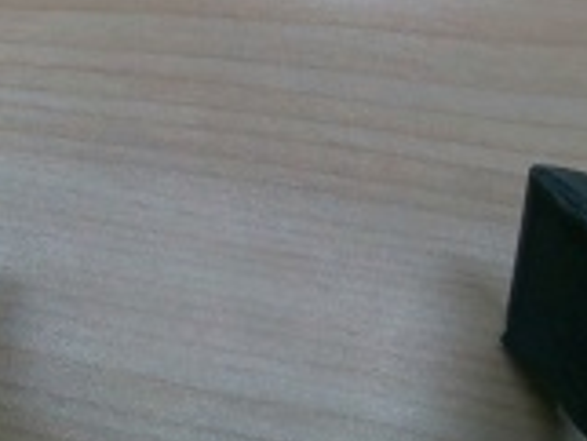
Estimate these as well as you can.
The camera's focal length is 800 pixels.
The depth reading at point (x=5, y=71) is 121 millimeters.
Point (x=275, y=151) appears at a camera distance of 121 millimeters.
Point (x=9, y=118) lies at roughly 117 millimeters from the camera.
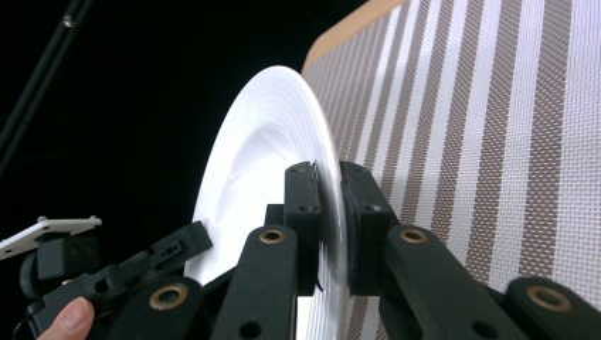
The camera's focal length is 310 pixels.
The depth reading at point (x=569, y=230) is 120 millimeters.
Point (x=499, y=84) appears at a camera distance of 167 millimeters.
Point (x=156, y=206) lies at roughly 991 millimeters from the camera.
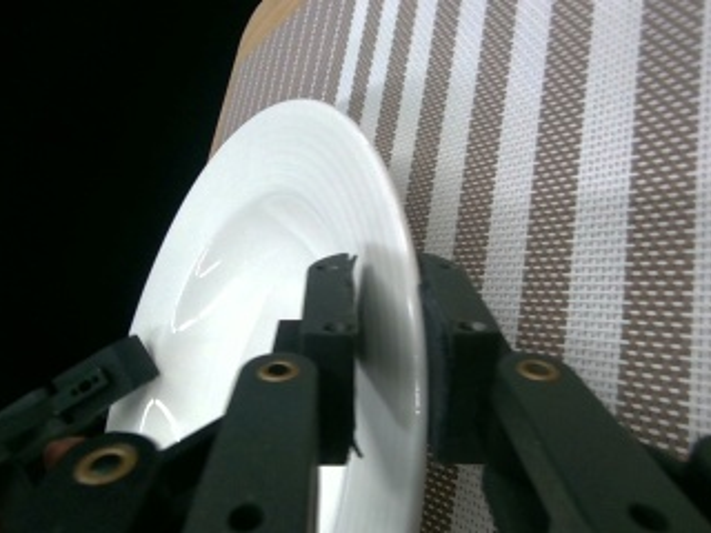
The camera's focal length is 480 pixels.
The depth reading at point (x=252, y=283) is 205 millimeters.
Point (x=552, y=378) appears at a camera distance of 68 millimeters.
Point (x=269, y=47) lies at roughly 298 millimeters from the camera.
